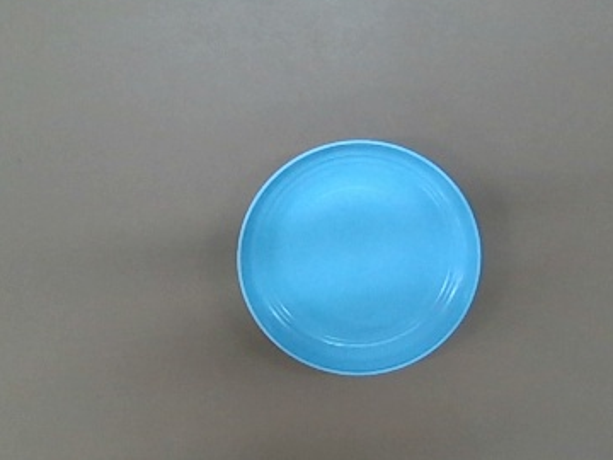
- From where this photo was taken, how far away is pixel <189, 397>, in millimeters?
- It's roughly 588 millimeters from the lens.
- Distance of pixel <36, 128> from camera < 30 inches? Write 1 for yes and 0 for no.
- 1
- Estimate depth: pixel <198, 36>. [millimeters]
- Its depth is about 525 millimeters.
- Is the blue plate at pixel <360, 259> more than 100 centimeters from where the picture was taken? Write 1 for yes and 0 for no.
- 0
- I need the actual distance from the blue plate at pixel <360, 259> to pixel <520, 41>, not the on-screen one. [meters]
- It's about 0.214 meters.
